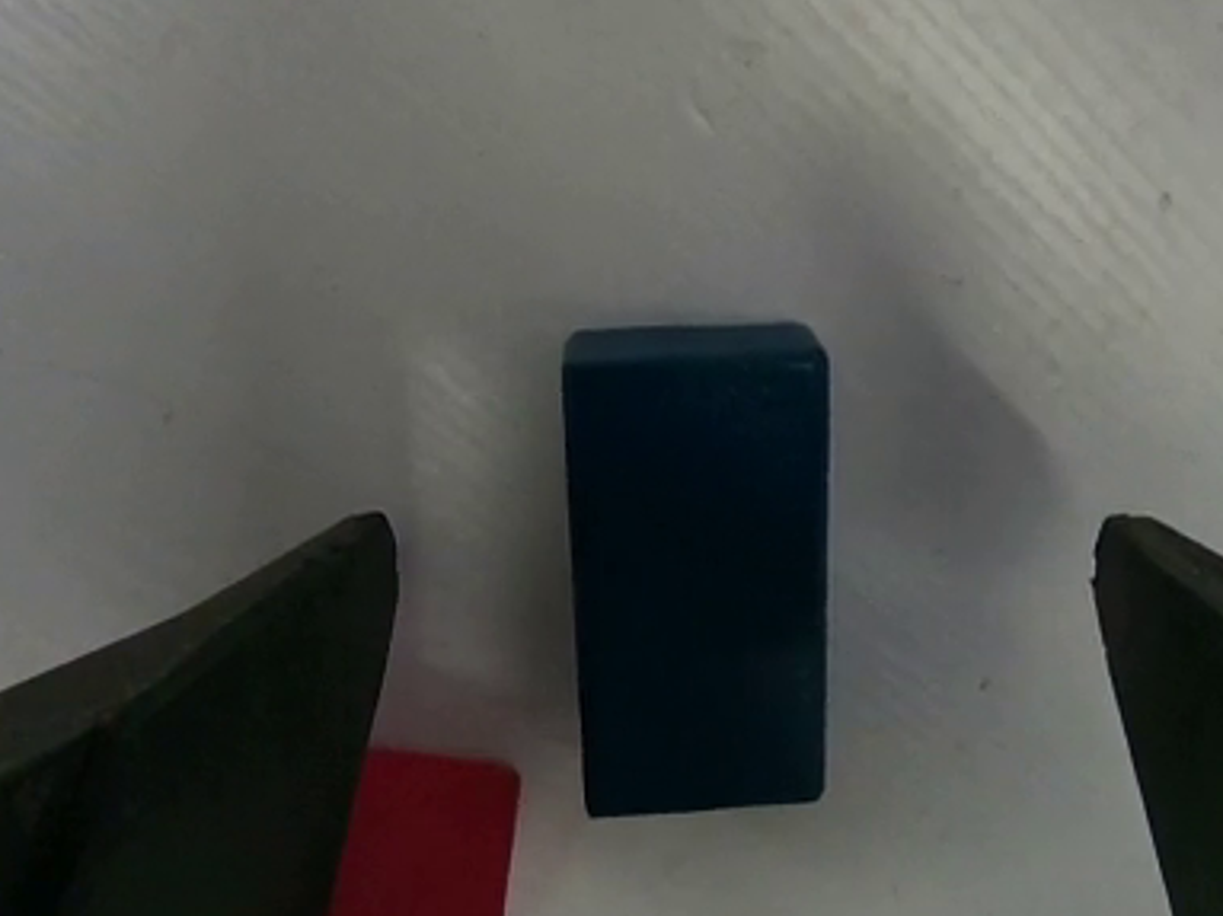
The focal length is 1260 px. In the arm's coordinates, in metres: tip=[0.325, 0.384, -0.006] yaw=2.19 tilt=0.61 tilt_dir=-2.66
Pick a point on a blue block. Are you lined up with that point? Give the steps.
Blue block: pixel (697, 426)
Spot straight below the gripper: (757, 515)
Error right in the picture ≈ -0.008 m
Error up in the picture ≈ 0.015 m
Picture right, in the arm's axes = (cos(yaw), sin(yaw)) = (cos(2.19), sin(2.19)) = (-0.580, 0.814)
Picture up, in the arm's axes = (-sin(yaw), cos(yaw)) = (-0.814, -0.580)
Move = error right · picture right + error up · picture up = -0.008 · (-0.580, 0.814) + 0.015 · (-0.814, -0.580) = (-0.008, -0.015) m
New position = tip + move = (0.325, 0.384) + (-0.008, -0.015) = (0.317, 0.369) m
Length of the move = √((-0.008)² + (-0.015)²) = 0.017 m
Lined up (within 0.02 m)? 0.017 < 0.02, so yes
